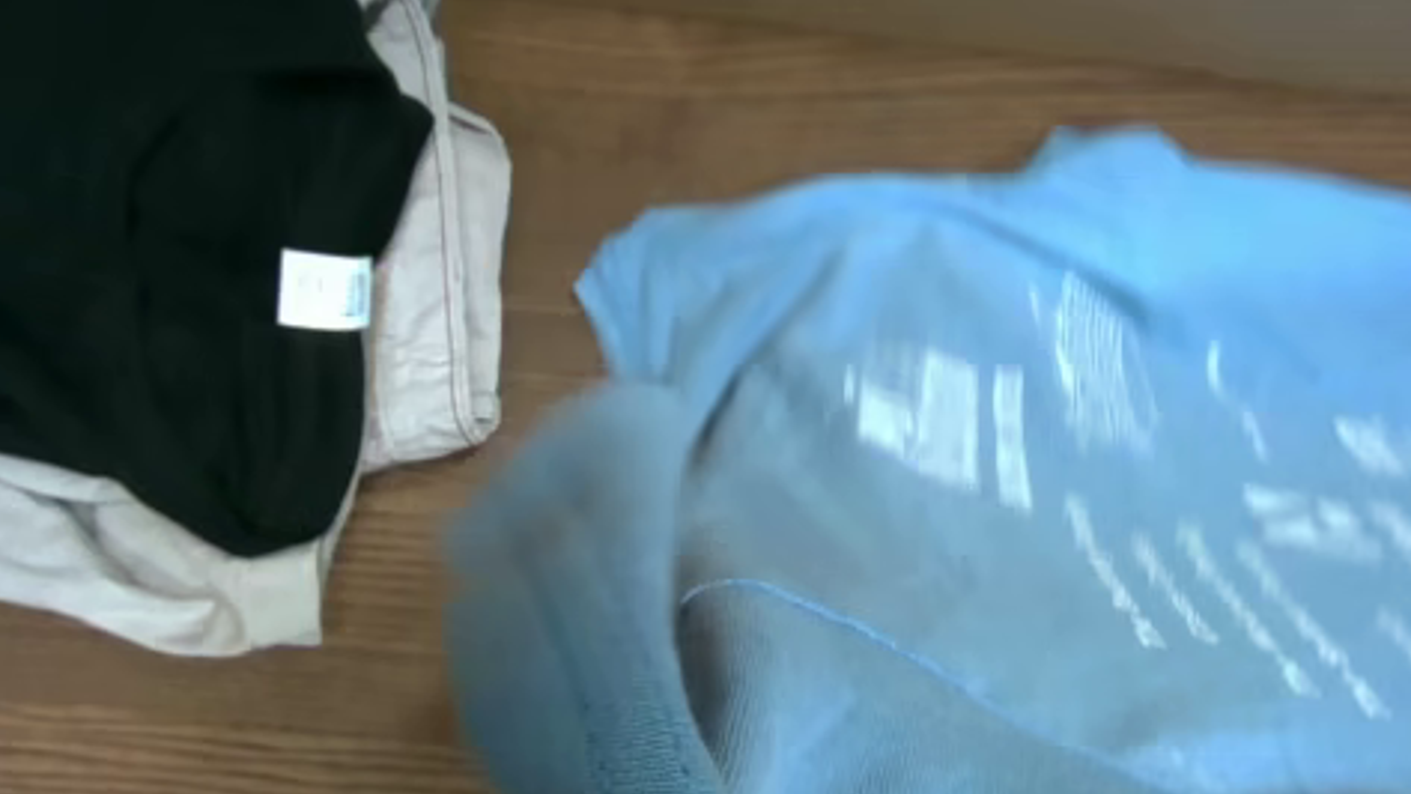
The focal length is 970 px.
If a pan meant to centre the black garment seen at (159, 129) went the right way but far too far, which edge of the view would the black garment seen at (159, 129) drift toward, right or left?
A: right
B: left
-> A
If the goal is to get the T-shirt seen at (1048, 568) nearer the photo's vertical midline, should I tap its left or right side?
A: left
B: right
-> B
